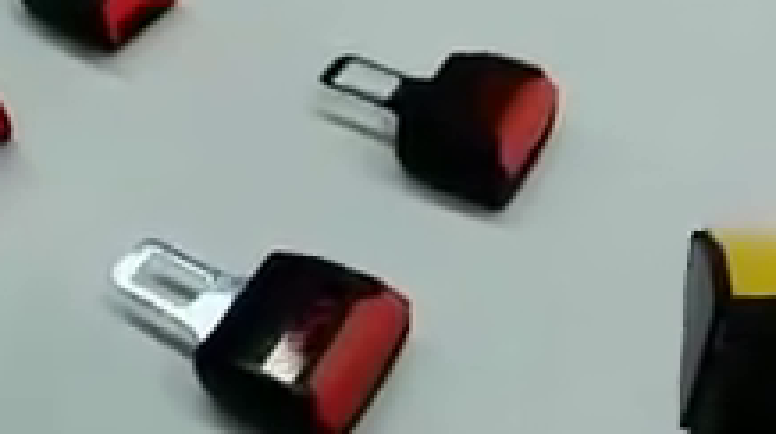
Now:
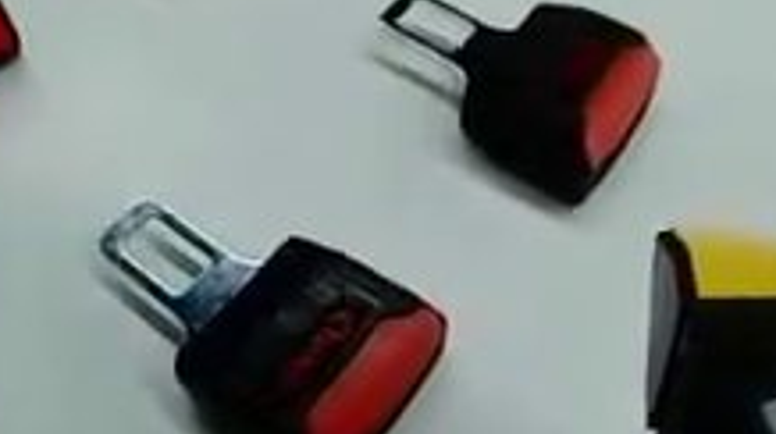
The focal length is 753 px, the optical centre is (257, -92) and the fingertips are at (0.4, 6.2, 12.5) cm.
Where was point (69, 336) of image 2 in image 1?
[93, 356]
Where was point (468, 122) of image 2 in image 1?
[402, 155]
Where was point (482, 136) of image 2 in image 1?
[415, 165]
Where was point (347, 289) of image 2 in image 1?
[328, 283]
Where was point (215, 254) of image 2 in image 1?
[212, 272]
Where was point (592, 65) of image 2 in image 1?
[500, 98]
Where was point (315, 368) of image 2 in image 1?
[309, 346]
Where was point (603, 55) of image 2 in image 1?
[508, 89]
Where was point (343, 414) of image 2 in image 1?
[338, 381]
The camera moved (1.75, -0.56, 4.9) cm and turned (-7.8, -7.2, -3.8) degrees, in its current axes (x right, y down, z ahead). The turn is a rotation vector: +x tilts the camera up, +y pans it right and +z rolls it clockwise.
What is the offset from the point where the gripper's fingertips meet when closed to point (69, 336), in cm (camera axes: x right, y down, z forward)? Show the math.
Same point in image 1: (93, 356)
Lens distortion: too large to triangulate
Depth ≈ 17.4 cm
Right of the camera ≈ -5.1 cm
Down from the camera ≈ 11.5 cm
Offset = (right, down, depth) − fingertips = (-5.1, 11.5, 17.4) − (0.4, 6.2, 12.5) = (-5.5, 5.3, 4.9) cm
Between the fingers? no
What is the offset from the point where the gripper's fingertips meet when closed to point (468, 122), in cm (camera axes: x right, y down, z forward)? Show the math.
Same point in image 1: (402, 155)
Lens distortion: large, but it mostly cancels out here
Corrected for the turn = (402, 155) rotated by (7.8, 7.2, 3.8) degrees = (483, 63)
Disparity in y = 63 − 122 = -59 px
Pixels from centre = 63 − (-92) = 155 px
Depth = (focal length × move down − pixels from centre × move ahead) ÷ disparity = (753 × (-0.56) − 155 × 4.9) ÷ (-59) = (-421.68 − 759.5) ÷ (-59) = -1181.18 ÷ (-59) = 20.0 cm
Right of the camera ≈ 5.9 cm
Down from the camera ≈ 6.0 cm
Offset = (right, down, depth) − fingertips = (5.9, 6.0, 20.0) − (0.4, 6.2, 12.5) = (5.5, -0.2, 7.5) cm
Between the fingers? no
